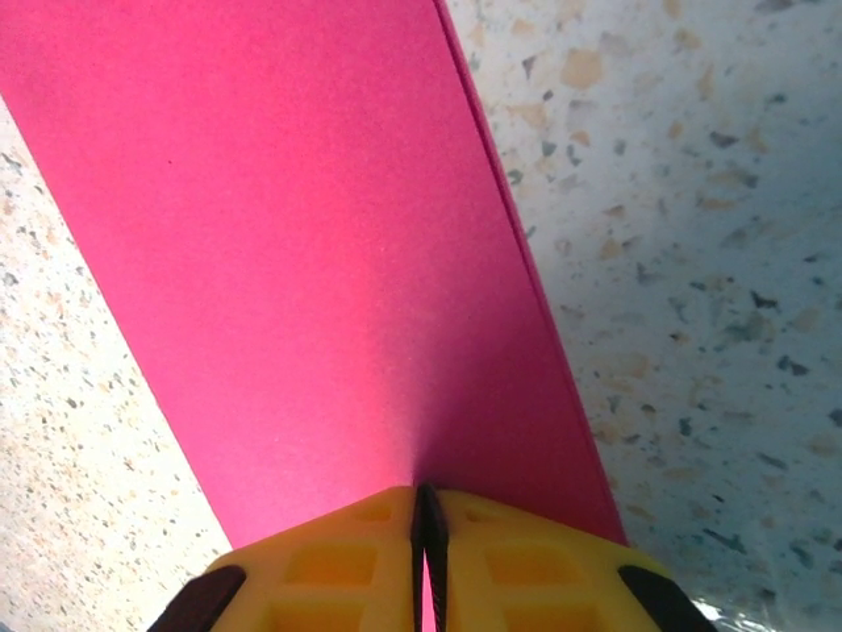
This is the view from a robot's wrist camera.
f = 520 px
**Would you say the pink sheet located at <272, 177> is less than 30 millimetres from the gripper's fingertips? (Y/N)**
N

